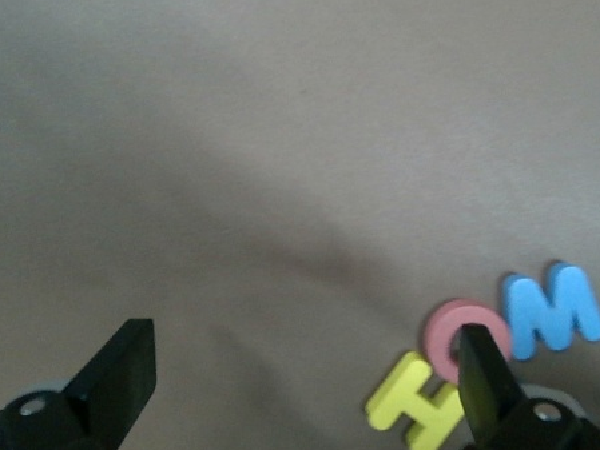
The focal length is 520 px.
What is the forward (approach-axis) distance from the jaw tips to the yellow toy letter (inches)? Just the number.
1.2

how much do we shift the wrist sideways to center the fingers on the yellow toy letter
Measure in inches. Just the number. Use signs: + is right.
+1.9

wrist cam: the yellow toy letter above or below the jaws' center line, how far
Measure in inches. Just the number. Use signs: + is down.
+1.6

